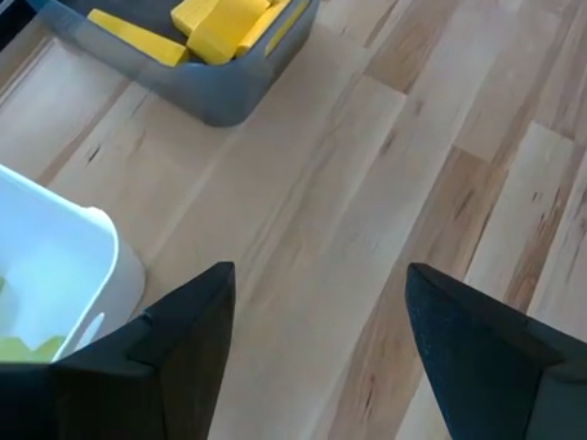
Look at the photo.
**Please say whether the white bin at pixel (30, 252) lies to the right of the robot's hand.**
Nope

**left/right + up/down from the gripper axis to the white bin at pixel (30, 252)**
To line the gripper up with the white bin at pixel (30, 252) in its own frame, it should move 169mm to the left and 55mm down.

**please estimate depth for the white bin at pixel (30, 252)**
The camera is 254mm from the white bin at pixel (30, 252).

